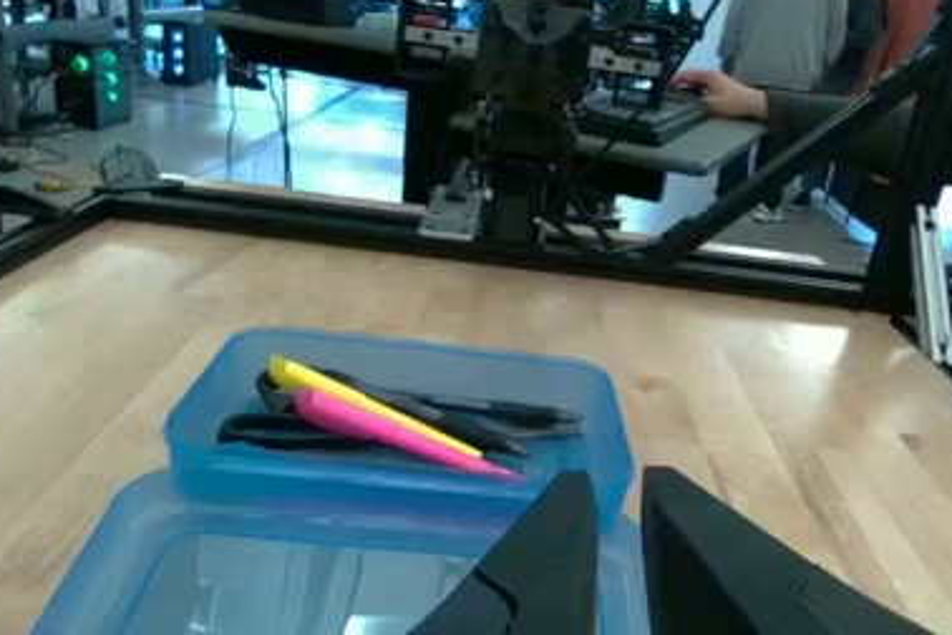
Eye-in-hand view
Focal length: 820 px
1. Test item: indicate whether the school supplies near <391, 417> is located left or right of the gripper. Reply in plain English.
I'd say left.
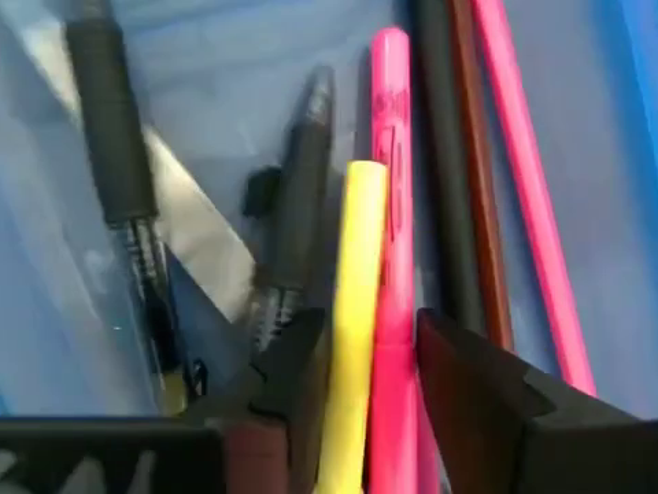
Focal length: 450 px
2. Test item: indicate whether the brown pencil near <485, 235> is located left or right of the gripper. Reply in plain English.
I'd say right.
